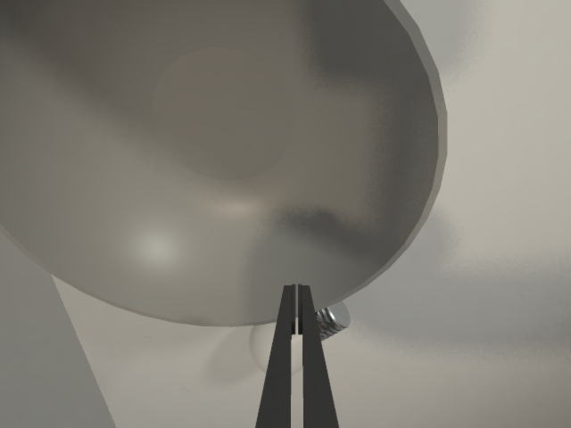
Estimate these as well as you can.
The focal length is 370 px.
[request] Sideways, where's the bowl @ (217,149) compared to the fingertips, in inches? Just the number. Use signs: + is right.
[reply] -1.6
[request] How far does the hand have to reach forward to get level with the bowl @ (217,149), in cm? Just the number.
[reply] 8.8
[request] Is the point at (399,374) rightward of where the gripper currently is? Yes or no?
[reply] yes
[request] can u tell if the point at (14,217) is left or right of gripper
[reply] left
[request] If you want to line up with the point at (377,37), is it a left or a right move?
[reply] right
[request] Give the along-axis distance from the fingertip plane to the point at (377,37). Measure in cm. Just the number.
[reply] 5.3
